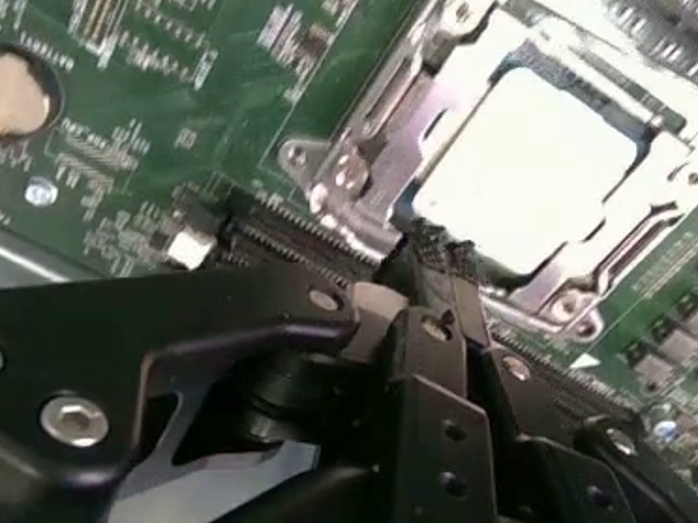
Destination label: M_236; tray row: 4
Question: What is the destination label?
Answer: M_236

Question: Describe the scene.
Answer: A black gripper with metal screws reaches over a green circuit board. Near its fingertips is a metal socket frame holding a bright, shiny processor. Slots and small electronic components are spread around the board.

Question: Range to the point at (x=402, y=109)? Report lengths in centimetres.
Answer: 17.5 cm

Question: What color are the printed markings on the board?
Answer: White

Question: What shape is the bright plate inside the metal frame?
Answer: Roughly square, with rounded corners

